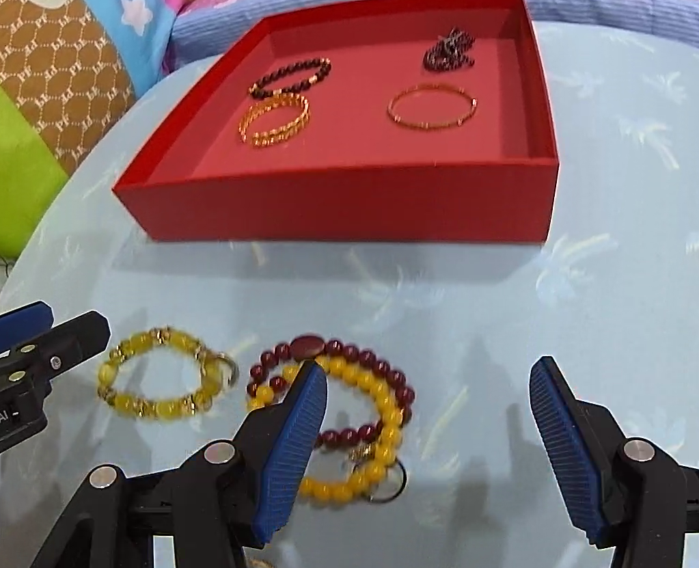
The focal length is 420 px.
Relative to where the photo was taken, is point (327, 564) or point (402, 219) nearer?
point (327, 564)

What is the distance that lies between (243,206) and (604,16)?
1.307 feet

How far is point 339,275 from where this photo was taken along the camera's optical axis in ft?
0.675

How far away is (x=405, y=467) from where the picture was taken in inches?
5.85

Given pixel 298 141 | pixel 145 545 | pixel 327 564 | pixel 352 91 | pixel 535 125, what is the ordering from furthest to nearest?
pixel 352 91, pixel 298 141, pixel 535 125, pixel 327 564, pixel 145 545

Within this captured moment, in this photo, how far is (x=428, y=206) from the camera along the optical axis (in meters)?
0.179

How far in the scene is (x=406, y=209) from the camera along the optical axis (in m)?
0.184

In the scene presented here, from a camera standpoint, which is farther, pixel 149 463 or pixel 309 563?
pixel 149 463

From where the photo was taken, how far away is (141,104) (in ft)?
1.391

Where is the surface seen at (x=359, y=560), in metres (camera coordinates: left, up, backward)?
(0.001, -0.102, -0.133)

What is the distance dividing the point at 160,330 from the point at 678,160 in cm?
31.5

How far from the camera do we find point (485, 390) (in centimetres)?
15.6

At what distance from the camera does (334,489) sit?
0.145 m

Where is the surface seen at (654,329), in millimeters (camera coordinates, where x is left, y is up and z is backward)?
(-128, -21, -145)

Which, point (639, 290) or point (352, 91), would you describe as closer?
point (639, 290)

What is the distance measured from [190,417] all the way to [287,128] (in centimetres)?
19.6

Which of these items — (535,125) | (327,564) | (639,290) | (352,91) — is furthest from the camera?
(352,91)

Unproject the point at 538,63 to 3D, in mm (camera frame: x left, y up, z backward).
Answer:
(-98, 120, -190)

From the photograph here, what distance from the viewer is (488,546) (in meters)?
0.123

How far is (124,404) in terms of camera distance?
0.195 m

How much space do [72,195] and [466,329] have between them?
0.383 meters

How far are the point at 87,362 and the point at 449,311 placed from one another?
21.5cm

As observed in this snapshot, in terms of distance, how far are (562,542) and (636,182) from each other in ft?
0.613
